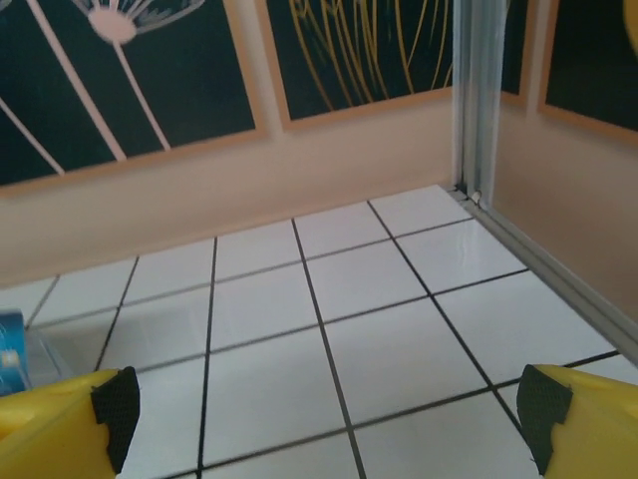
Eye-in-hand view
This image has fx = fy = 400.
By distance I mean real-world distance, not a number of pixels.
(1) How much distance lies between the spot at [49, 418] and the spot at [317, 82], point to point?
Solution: roughly 451 millimetres
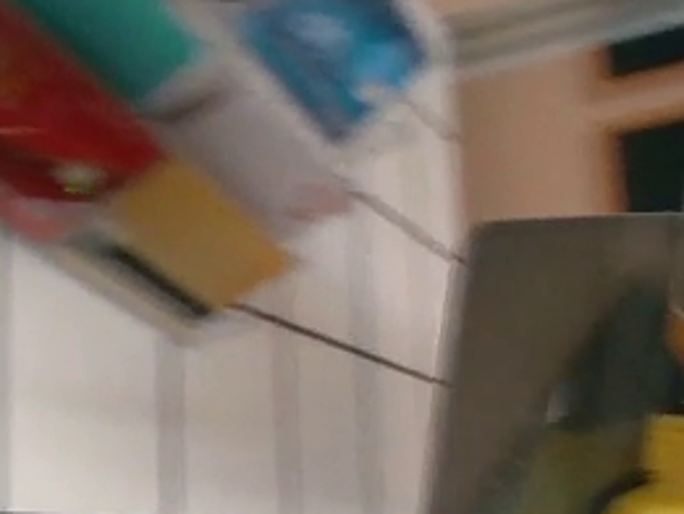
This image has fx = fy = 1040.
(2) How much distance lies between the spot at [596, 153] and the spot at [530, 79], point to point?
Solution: roughly 89 millimetres
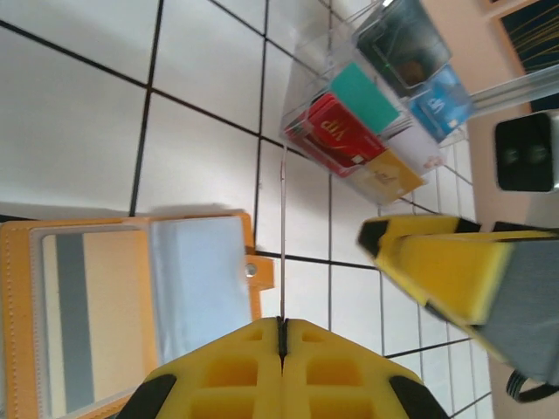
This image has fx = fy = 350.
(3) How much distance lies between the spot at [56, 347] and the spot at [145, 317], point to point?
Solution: roughly 46 millimetres
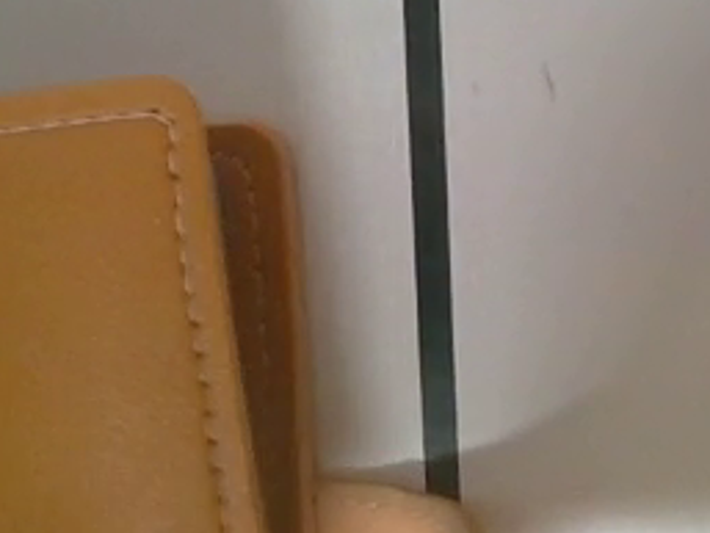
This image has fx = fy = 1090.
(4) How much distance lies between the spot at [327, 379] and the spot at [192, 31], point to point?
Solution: roughly 42 millimetres
